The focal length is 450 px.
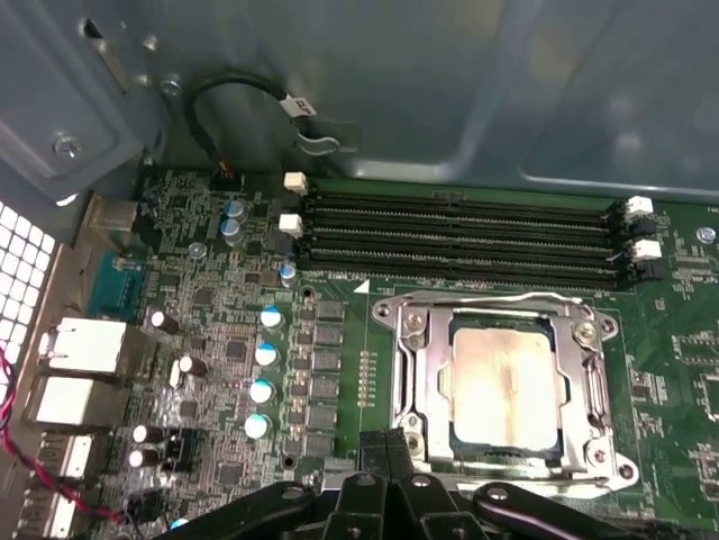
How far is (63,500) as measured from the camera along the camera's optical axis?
14.5 cm

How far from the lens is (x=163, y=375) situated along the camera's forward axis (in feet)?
0.570

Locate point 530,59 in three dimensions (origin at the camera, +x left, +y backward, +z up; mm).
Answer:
(-55, -141, 69)

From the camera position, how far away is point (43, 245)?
0.147 m

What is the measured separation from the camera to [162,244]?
19.4 centimetres

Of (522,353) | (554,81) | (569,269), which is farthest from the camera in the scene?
(569,269)

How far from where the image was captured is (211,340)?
0.179m

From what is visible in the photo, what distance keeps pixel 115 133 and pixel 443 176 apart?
133 millimetres

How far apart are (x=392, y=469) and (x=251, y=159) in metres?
0.142

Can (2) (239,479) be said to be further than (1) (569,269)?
No

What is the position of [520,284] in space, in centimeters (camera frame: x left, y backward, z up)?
(-7.0, -19.0, -0.4)

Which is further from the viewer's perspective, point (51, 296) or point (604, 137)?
point (604, 137)

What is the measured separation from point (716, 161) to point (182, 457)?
239 mm

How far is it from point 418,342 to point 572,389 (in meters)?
0.061

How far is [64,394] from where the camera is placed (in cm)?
14.4

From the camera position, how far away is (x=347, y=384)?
174 millimetres

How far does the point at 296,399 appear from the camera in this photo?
171 millimetres

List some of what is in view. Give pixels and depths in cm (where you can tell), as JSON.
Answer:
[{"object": "cpu cover", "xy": [421, 360], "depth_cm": 17.3}, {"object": "thin wire lever", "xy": [494, 299]}]
